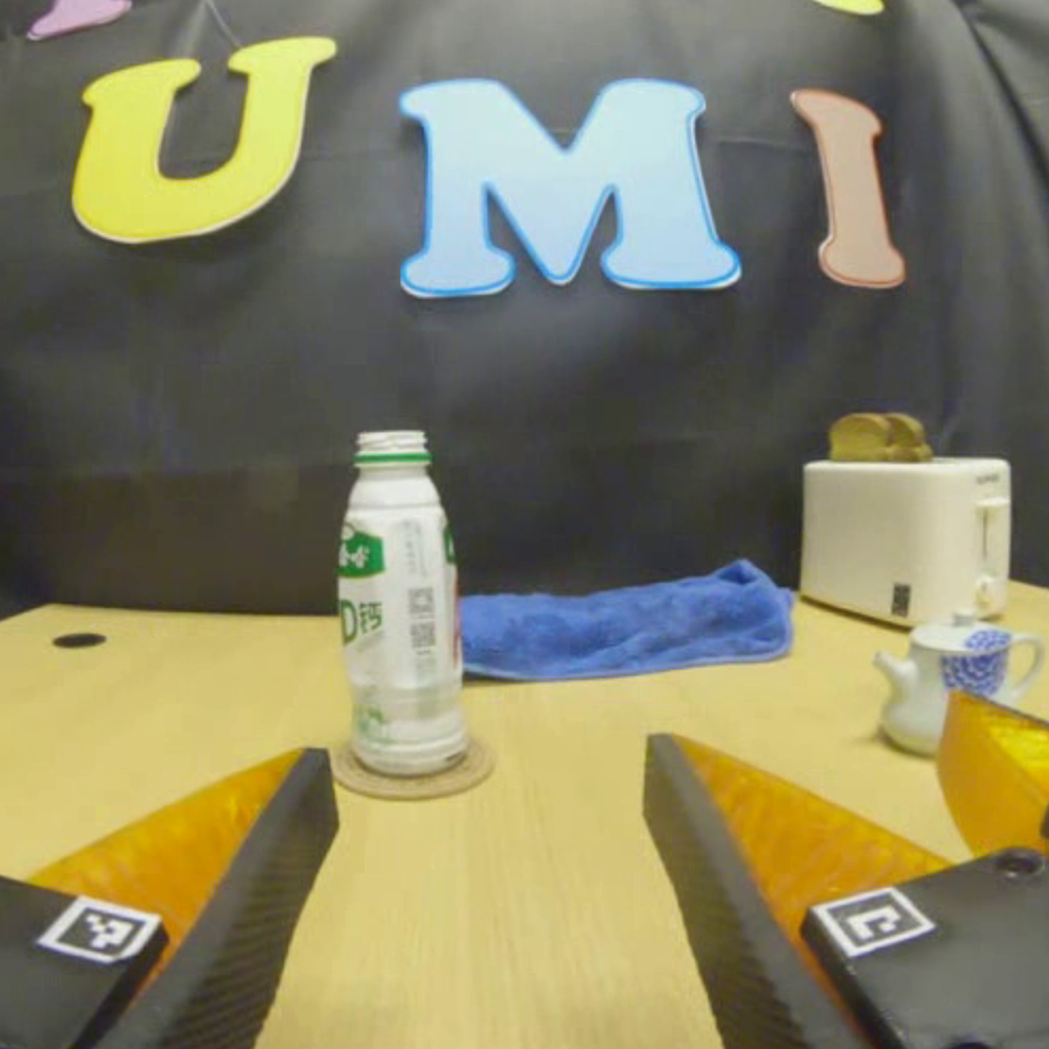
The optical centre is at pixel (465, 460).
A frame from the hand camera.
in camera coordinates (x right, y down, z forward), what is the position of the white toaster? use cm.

(39.6, 9.2, 55.2)

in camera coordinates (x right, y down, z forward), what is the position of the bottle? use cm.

(-4.5, 5.9, 34.8)

